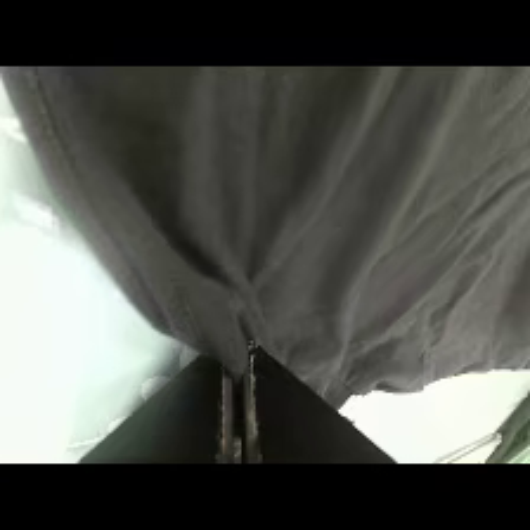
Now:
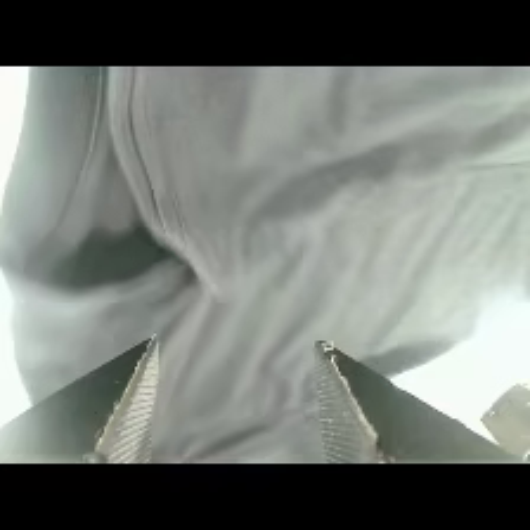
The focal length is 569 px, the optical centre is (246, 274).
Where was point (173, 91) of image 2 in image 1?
out of view
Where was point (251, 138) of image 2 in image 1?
out of view
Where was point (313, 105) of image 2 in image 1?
out of view
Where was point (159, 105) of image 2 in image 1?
out of view
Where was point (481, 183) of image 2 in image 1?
out of view
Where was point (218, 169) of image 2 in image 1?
out of view
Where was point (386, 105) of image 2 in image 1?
out of view
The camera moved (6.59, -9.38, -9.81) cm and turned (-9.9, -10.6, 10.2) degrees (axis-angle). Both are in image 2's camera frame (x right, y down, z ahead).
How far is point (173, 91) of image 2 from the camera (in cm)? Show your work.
Same point in image 1: out of view, so can't triangulate
Depth by eye ≈ 19.9 cm
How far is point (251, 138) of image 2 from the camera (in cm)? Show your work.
Same point in image 1: out of view, so can't triangulate
Depth by eye ≈ 23.8 cm
